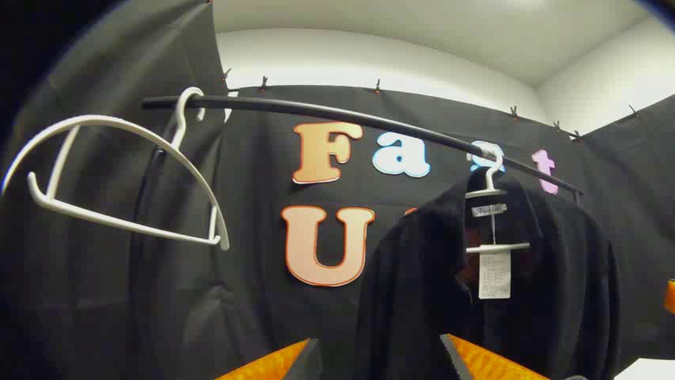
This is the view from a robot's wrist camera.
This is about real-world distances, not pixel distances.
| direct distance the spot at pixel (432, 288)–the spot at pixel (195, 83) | 101.9 cm. |
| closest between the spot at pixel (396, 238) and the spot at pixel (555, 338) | The spot at pixel (555, 338). |
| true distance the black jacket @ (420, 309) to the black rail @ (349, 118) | 31.4 cm. |
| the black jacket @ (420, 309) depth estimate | 30.3 cm. |
